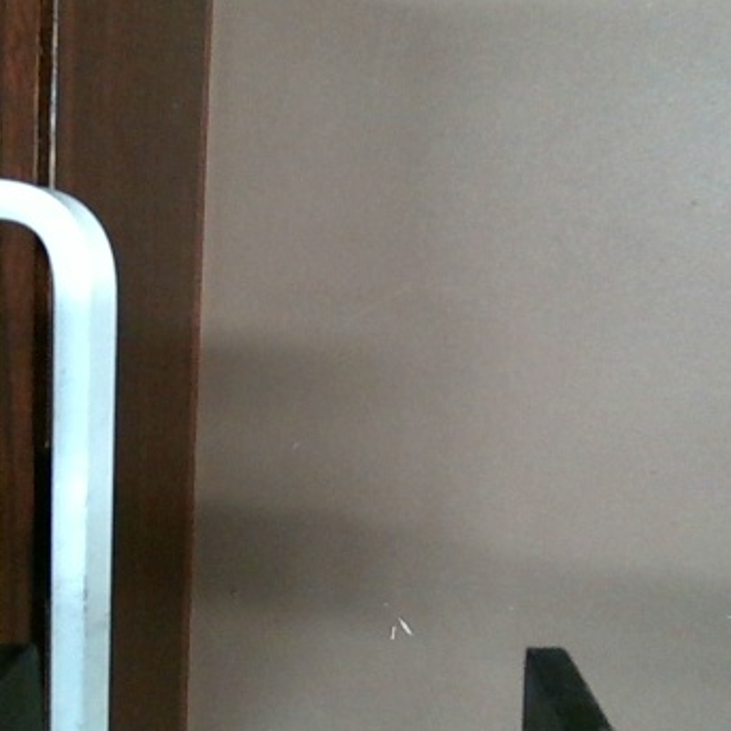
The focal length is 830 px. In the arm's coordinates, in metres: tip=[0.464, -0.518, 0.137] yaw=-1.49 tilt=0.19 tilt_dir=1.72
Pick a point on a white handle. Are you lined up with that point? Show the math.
White handle: at (67, 229)
Spot straight below the gripper: (381, 503)
Error right in the picture ~ -0.035 m
Error up in the picture ~ 0.092 m
Picture right, in the arm's axes = (cos(yaw), sin(yaw)) = (cos(-1.49), sin(-1.49)) = (0.081, -0.997)
Picture up, in the arm's axes = (-sin(yaw), cos(yaw)) = (0.997, 0.081)
Move = error right * picture right + error up * picture up = -0.035 * (0.081, -0.997) + 0.092 * (0.997, 0.081) = (0.089, 0.042) m
Goal = tip + move = (0.464, -0.518) + (0.089, 0.042) = (0.553, -0.476) m
Distance to move = sqrt(0.089**2 + 0.042**2) = 0.098 m
Lined up (within 0.02 m)? 0.098 >= 0.02, so no
